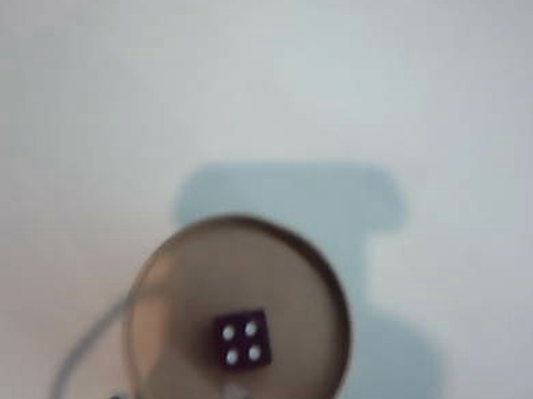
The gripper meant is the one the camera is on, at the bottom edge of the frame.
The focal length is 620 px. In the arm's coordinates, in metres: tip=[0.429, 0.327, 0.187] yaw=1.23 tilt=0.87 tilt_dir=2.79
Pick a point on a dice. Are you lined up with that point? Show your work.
Dice: pixel (242, 339)
Spot straight below the gripper: (197, 385)
Gap right in the image ≈ 0.010 m
Gap up in the image ≈ 0.010 m
Image right, in the arm's axes = (cos(yaw), sin(yaw)) = (cos(1.23), sin(1.23)) = (0.334, 0.942)
Image up, in the arm's axes = (-sin(yaw), cos(yaw)) = (-0.942, 0.334)
Move = gap right × image right + gap up × image up = 0.010 × (0.334, 0.942) + 0.010 × (-0.942, 0.334) = (-0.006, 0.013) m
New position = tip + move = (0.429, 0.327) + (-0.006, 0.013) = (0.423, 0.340) m
Length of the move = √((-0.006)² + 0.013²) = 0.014 m
Lined up (within 0.02 m)? 0.014 < 0.02, so yes
